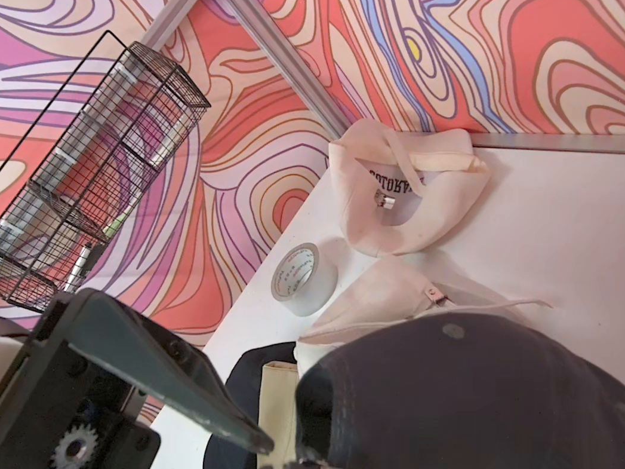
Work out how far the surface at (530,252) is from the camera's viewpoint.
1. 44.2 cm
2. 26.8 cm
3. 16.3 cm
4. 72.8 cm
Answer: 1
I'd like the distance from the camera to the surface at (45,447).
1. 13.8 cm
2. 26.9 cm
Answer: 1
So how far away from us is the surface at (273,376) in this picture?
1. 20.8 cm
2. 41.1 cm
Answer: 2
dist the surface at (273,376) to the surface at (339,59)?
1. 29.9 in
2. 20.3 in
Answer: 2
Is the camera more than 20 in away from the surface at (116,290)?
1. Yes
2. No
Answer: 1
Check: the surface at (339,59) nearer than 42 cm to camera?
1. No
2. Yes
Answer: 1
